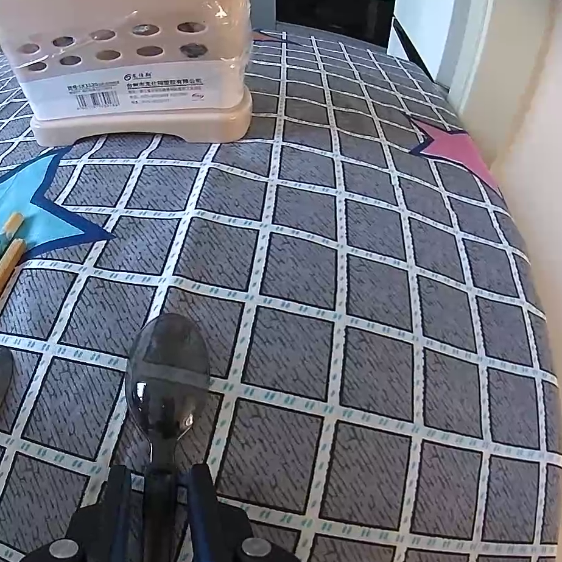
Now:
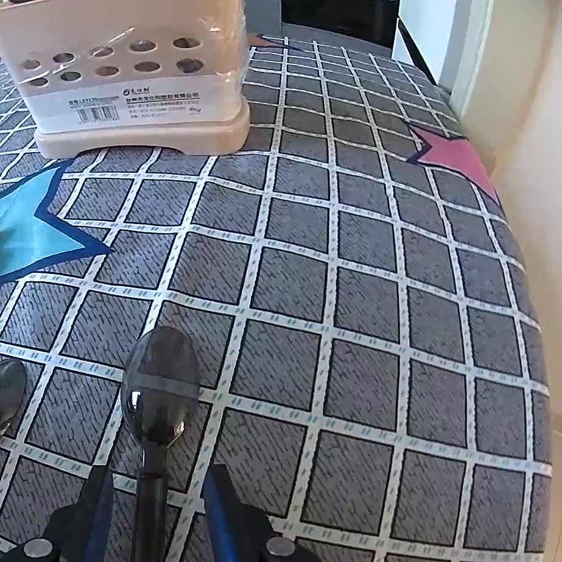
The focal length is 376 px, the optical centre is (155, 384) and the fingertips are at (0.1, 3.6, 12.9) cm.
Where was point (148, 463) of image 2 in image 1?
[156, 458]
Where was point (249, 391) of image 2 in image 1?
[262, 380]
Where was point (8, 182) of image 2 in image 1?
[2, 170]
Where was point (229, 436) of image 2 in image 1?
[242, 428]
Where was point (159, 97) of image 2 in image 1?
[161, 82]
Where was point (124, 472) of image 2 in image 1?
[130, 468]
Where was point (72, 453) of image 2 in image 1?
[73, 448]
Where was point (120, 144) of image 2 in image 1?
[119, 130]
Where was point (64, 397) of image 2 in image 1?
[63, 388]
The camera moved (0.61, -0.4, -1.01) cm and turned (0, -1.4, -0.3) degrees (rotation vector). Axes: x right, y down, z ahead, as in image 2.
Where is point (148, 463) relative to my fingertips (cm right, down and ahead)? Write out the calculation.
In image 1: (156, 458)
Lens distortion: small
With the camera's turn undone = (156, 458) rotated by (0, 1.4, 0.3) degrees = (165, 458)
Disparity in x = 165 - 148 = 17 px
Pixels from centre = 165 - 155 = 10 px
Depth = (focal length * move right - pixels from centre * move ahead) / disparity = (376 * 0.61 - 10 * (-1.01)) / 17 = (229.36 - (-10.1)) / 17 = 239.46 / 17 = 14.1 cm
Right of the camera = (x - centre x) * depth / focal length = (148 - 155) * 14.1 / 376 = -0.3 cm
Down from the camera = (y - centre y) * depth / focal length = (463 - 384) * 14.1 / 376 = 3.0 cm
Offset = (right, down, depth) - fingertips = (-0.3, 3.0, 14.1) - (0.1, 3.6, 12.9) = (-0.4, -0.6, 1.2) cm
Between the fingers? maybe
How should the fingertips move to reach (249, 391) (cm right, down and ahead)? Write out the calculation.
In image 1: (262, 380)
Lens distortion: small
With the camera's turn undone = (262, 380) rotated by (0, 1.4, 0.3) degrees = (272, 381)
Disparity in x = 272 - 249 = 23 px
Pixels from centre = 272 - 155 = 117 px
Depth = (focal length * move right - pixels from centre * move ahead) / disparity = (376 * 0.61 - 117 * (-1.01)) / 23 = (229.36 - (-118.17)) / 23 = 347.53 / 23 = 15.1 cm
Right of the camera = (x - centre x) * depth / focal length = (249 - 155) * 15.1 / 376 = 3.8 cm
Down from the camera = (y - centre y) * depth / focal length = (391 - 384) * 15.1 / 376 = 0.3 cm
Offset = (right, down, depth) - fingertips = (3.8, 0.3, 15.1) - (0.1, 3.6, 12.9) = (3.7, -3.3, 2.2) cm
Between the fingers? no
